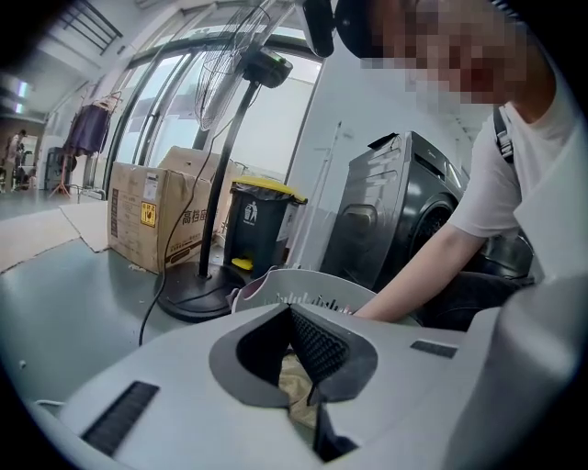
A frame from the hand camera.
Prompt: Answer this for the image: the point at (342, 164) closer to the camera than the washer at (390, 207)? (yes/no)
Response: no

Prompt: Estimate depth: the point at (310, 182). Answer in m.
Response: roughly 1.037 m

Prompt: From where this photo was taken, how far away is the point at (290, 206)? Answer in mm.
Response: roughly 743 mm

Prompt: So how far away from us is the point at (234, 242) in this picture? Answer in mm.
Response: roughly 800 mm

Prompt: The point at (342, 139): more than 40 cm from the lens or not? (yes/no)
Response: yes

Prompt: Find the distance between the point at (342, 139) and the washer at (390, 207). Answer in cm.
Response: roughly 91.9 cm

